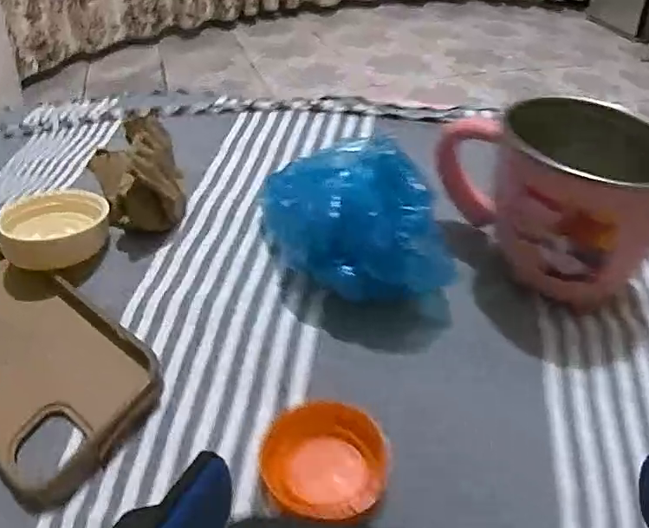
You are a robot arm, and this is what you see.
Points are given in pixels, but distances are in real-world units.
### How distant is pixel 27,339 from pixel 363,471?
15.9 centimetres

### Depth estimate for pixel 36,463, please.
16.7 centimetres

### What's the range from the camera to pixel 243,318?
21.6 centimetres

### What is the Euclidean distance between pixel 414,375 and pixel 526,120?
11.6 centimetres

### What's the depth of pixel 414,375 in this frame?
19.0 centimetres

